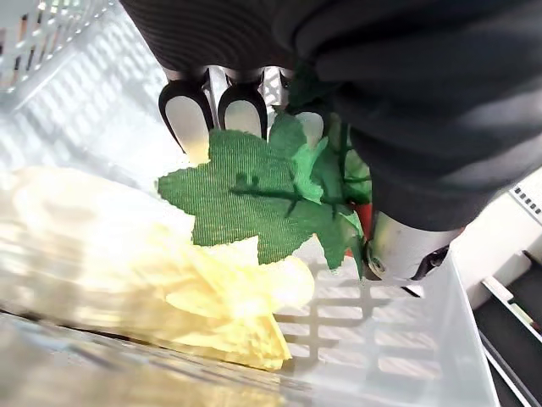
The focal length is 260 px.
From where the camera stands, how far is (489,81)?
44 mm

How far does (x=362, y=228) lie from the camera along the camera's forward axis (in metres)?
0.110

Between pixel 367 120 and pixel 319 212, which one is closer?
pixel 367 120

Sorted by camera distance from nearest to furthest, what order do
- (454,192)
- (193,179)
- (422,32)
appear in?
(422,32) → (454,192) → (193,179)

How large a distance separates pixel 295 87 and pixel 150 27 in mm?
45

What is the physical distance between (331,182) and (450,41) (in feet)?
0.205

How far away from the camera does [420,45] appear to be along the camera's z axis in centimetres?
4.4

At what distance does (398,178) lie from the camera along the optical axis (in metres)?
0.067

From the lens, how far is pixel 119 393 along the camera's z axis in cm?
14.4

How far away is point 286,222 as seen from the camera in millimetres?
101

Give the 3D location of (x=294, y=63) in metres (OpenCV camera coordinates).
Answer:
(0.005, -0.047, 0.082)

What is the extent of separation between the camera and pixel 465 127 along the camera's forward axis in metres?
0.050

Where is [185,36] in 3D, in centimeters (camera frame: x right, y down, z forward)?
(-2.7, -5.1, 7.5)

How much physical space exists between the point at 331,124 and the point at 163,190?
2.52 inches

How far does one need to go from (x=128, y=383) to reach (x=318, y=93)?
183 mm

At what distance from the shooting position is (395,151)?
2.45 inches

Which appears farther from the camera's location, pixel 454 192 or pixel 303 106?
pixel 303 106
